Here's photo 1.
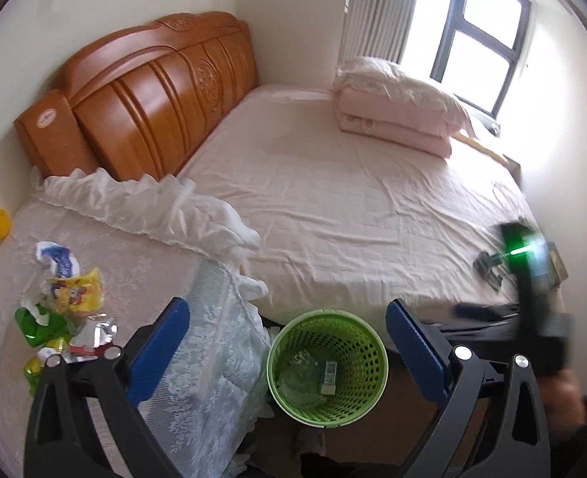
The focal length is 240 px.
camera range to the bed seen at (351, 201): 807 mm
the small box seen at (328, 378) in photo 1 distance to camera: 617 mm
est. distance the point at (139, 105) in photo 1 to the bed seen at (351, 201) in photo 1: 756 mm
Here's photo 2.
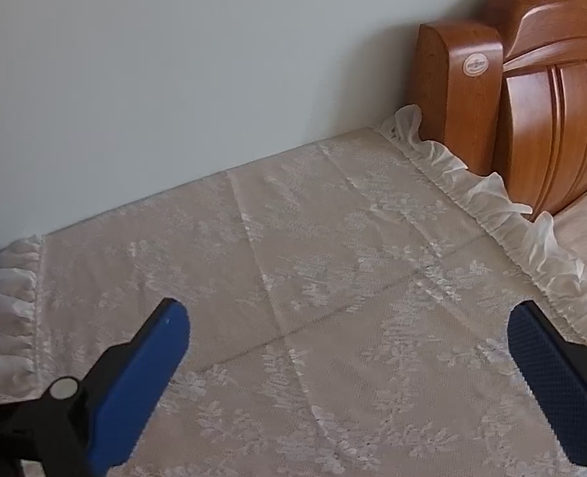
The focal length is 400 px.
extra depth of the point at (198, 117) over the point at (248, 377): 154 mm
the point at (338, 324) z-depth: 404 mm
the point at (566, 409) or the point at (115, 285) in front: The point at (566, 409)
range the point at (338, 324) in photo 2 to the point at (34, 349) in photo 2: 359 mm
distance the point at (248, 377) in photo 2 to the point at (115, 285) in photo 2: 206 mm
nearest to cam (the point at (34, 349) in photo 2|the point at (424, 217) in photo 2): The point at (34, 349) in photo 2
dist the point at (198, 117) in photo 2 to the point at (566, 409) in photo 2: 536 mm
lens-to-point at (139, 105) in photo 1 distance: 539 mm
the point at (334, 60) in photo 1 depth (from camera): 1299 mm
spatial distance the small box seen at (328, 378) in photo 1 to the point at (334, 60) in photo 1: 1734 mm
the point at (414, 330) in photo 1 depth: 84 mm
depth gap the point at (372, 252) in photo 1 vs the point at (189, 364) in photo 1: 469 mm
